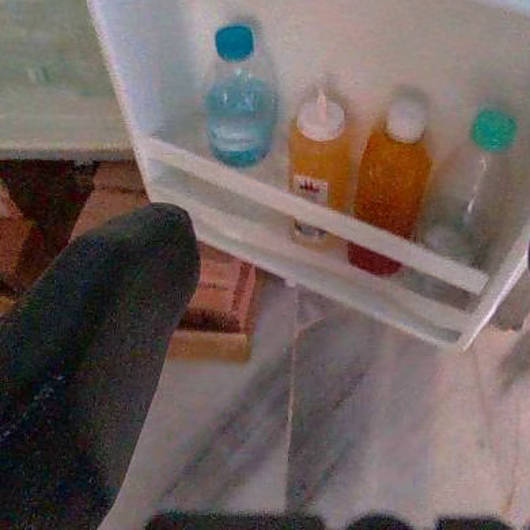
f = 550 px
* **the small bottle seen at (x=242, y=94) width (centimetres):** 5
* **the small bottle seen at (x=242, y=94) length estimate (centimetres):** 11
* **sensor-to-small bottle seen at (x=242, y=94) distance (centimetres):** 43
